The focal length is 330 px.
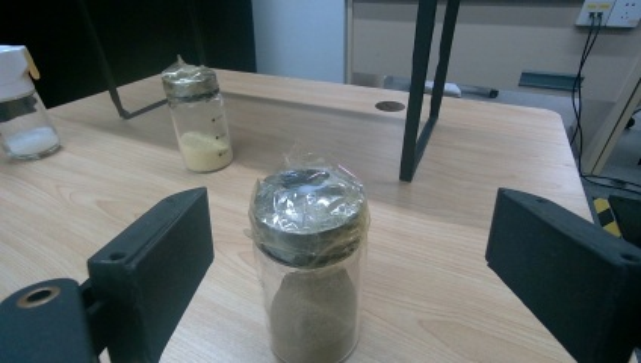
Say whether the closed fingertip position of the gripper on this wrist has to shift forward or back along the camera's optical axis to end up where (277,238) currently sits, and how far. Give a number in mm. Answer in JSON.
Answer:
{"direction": "forward", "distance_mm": 51}

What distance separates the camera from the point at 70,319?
0.049m

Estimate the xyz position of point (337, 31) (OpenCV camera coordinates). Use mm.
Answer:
(94, -804, 1750)

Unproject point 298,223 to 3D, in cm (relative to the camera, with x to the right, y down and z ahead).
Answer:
(-1.0, 2.0, 15.9)

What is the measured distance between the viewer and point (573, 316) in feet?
0.238

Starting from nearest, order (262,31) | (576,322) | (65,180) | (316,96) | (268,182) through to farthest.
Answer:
(576,322) < (268,182) < (65,180) < (316,96) < (262,31)

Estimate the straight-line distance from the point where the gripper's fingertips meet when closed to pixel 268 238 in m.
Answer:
0.068

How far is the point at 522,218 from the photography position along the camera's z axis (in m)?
0.087

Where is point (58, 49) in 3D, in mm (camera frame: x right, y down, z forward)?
(-808, -410, 1009)

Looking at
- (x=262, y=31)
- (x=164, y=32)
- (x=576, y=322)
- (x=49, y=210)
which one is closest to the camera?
(x=576, y=322)

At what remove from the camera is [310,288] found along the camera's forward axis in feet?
0.584

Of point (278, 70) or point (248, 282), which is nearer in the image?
point (248, 282)

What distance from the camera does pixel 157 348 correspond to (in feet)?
0.218

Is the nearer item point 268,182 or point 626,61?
point 268,182

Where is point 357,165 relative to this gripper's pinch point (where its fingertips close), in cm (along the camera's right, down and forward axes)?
(4.4, -3.0, 35.5)

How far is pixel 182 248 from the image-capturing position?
7.6 cm

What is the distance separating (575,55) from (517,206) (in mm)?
1682

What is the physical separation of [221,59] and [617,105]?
1.697 metres

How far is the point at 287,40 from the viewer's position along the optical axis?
1906mm

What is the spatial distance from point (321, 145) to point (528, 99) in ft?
4.768

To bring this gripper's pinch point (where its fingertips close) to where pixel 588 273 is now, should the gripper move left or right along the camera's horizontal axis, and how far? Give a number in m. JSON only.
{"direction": "right", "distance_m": 0.047}

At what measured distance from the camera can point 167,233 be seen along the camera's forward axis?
0.070m

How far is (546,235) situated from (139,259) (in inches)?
3.53

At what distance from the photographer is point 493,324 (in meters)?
0.251

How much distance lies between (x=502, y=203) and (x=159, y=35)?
4.753 feet

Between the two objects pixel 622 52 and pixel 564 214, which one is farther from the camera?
pixel 622 52

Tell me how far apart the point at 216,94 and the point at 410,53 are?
1.468 metres
